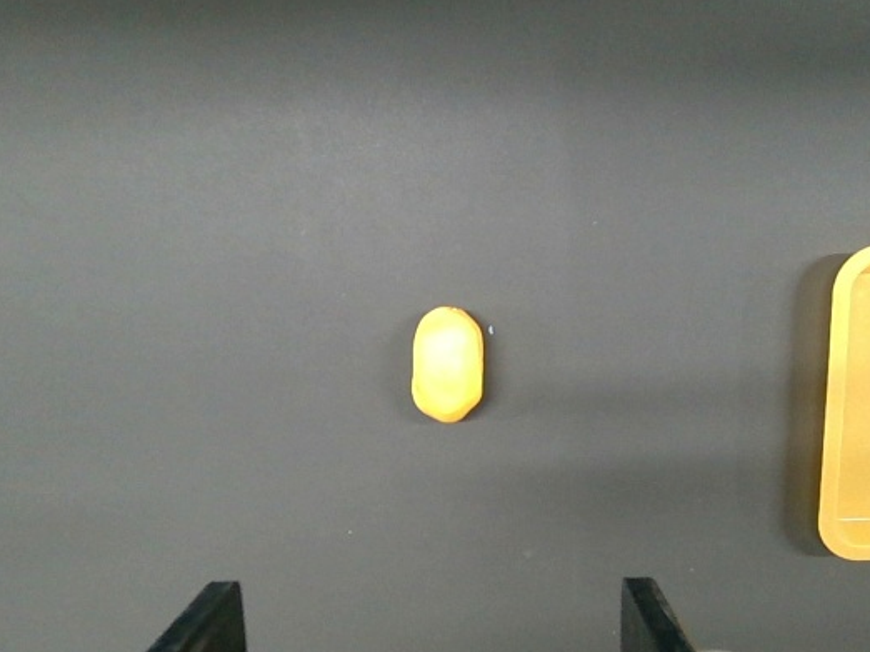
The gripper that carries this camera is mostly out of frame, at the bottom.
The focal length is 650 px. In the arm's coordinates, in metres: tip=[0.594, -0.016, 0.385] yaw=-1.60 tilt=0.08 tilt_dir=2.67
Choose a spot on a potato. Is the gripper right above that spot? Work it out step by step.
Potato: pixel (449, 366)
Going straight down, the gripper lands at: (476, 388)
Gap right in the image ≈ -0.021 m
Gap up in the image ≈ 0.019 m
Image right, in the arm's axes = (cos(yaw), sin(yaw)) = (cos(-1.60), sin(-1.60)) = (-0.029, -1.000)
Image up, in the arm's axes = (-sin(yaw), cos(yaw)) = (1.000, -0.029)
Move = gap right × image right + gap up × image up = -0.021 × (-0.029, -1.000) + 0.019 × (1.000, -0.029) = (0.020, 0.020) m
Target = tip + move = (0.594, -0.016) + (0.020, 0.020) = (0.614, 0.004) m
Length of the move = √(0.020² + 0.020²) = 0.028 m
Lined up (within 0.02 m)? 0.028 ≥ 0.02, so no
